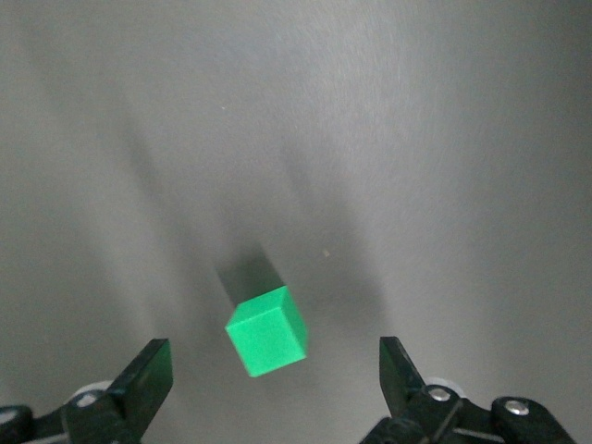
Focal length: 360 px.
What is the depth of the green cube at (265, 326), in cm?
22.7
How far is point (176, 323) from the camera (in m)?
0.246
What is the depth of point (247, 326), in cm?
20.8
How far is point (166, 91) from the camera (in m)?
0.219
